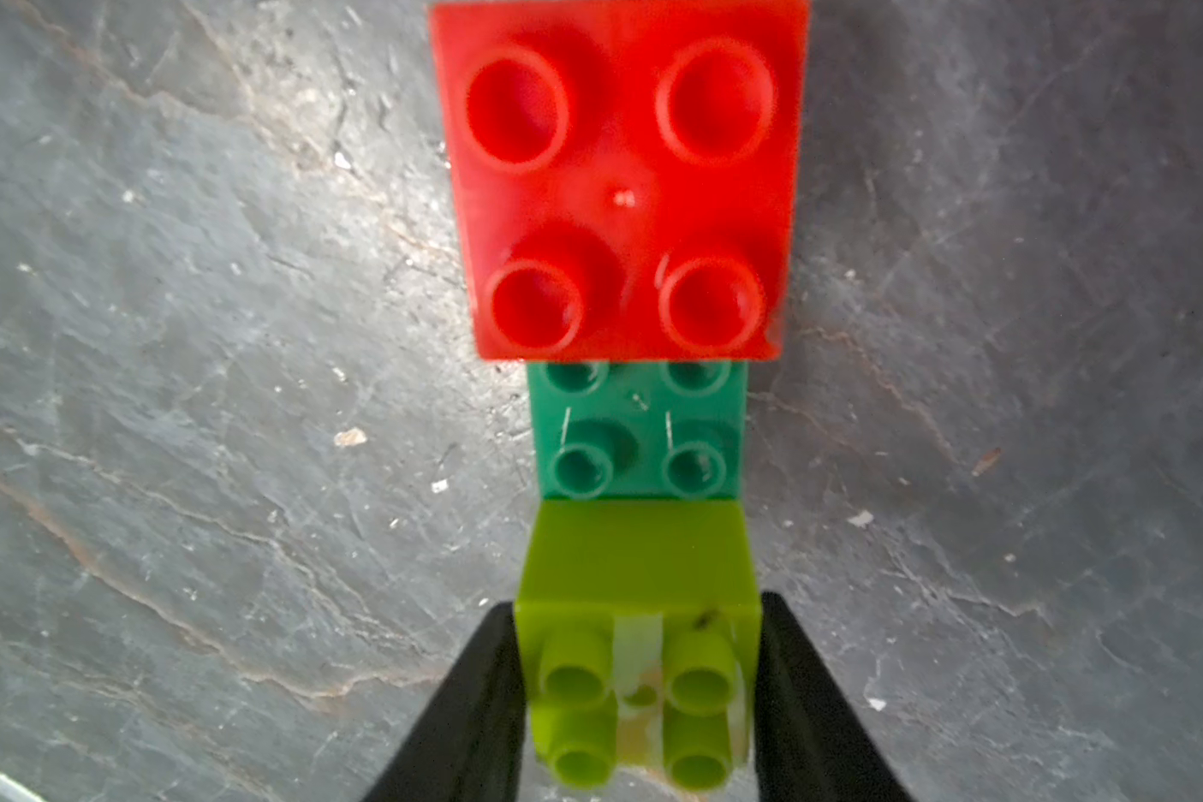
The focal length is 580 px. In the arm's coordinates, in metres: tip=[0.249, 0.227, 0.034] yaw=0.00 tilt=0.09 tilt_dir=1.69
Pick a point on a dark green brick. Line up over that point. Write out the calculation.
Dark green brick: at (640, 437)
Going straight down, the gripper lands at: (635, 653)
Error right in the image ≈ 0.000 m
Error up in the image ≈ 0.036 m
Image right, in the arm's axes = (cos(yaw), sin(yaw)) = (cos(0.00), sin(0.00)) = (1.000, 0.000)
Image up, in the arm's axes = (-sin(yaw), cos(yaw)) = (0.000, 1.000)
Move = error right × image right + error up × image up = 0.000 × (1.000, 0.000) + 0.036 × (0.000, 1.000) = (0.000, 0.036) m
Target = tip + move = (0.249, 0.227) + (0.000, 0.036) = (0.249, 0.263) m
Distance to move = √(0.000² + 0.036²) = 0.036 m
Lined up to begin with (within 0.02 m)? 0.036 ≥ 0.02, so no
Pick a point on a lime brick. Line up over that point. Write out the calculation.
Lime brick: at (636, 563)
Going straight down, the gripper lands at: (635, 653)
Error right in the image ≈ 0.000 m
Error up in the image ≈ 0.022 m
Image right, in the arm's axes = (cos(yaw), sin(yaw)) = (cos(0.00), sin(0.00)) = (1.000, 0.000)
Image up, in the arm's axes = (-sin(yaw), cos(yaw)) = (0.000, 1.000)
Move = error right × image right + error up × image up = 0.000 × (1.000, 0.000) + 0.022 × (0.000, 1.000) = (0.000, 0.022) m
Target = tip + move = (0.249, 0.227) + (0.000, 0.022) = (0.249, 0.249) m
Distance to move = √(0.000² + 0.022²) = 0.022 m
Lined up to begin with (within 0.02 m)? 0.022 ≥ 0.02, so no
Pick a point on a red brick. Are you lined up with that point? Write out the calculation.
Red brick: at (623, 181)
Going straight down, the gripper lands at: (635, 653)
Error right in the image ≈ -0.002 m
Error up in the image ≈ 0.074 m
Image right, in the arm's axes = (cos(yaw), sin(yaw)) = (cos(0.00), sin(0.00)) = (1.000, 0.000)
Image up, in the arm's axes = (-sin(yaw), cos(yaw)) = (0.000, 1.000)
Move = error right × image right + error up × image up = -0.002 × (1.000, 0.000) + 0.074 × (0.000, 1.000) = (-0.002, 0.074) m
Target = tip + move = (0.249, 0.227) + (-0.002, 0.074) = (0.247, 0.301) m
Distance to move = √((-0.002)² + 0.074²) = 0.074 m
Lined up (within 0.02 m)? 0.074 ≥ 0.02, so no
